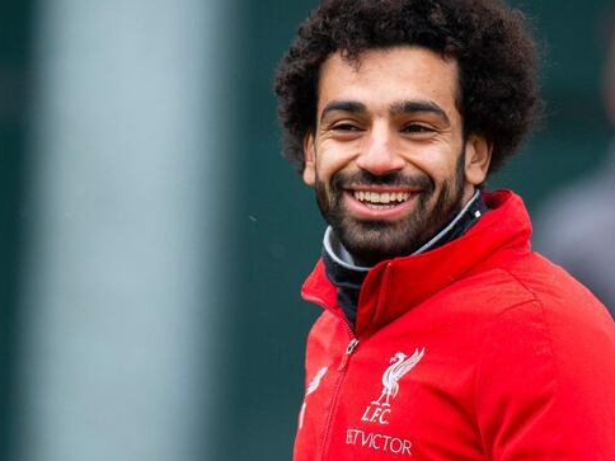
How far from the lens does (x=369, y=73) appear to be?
5651mm

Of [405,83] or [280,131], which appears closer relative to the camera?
[405,83]

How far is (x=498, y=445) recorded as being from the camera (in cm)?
516

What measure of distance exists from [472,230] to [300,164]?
911 millimetres

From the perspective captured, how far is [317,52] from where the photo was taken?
19.4 ft

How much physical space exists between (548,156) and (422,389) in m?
10.8

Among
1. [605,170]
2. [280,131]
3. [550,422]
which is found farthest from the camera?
[605,170]

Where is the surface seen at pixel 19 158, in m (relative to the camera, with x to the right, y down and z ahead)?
(-1.37, -0.34, 16.20)

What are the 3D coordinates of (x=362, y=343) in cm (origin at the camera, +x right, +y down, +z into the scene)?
(9, 19, 577)

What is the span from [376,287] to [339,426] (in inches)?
9.3

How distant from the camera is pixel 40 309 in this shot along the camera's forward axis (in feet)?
52.9

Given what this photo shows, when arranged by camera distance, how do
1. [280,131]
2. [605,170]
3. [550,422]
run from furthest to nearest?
[605,170] > [280,131] > [550,422]

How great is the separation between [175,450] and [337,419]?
1007 centimetres

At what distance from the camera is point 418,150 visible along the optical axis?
5642 millimetres

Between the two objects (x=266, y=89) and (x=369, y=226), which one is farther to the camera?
(x=266, y=89)

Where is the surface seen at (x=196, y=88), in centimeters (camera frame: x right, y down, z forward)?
(-52, -67, 1594)

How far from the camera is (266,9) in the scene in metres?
16.2

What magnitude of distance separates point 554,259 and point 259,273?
503 cm

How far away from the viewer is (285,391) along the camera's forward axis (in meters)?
15.9

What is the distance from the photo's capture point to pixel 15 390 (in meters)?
16.0

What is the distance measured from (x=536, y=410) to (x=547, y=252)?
6.56 m

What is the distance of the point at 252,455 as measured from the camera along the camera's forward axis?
15.8m
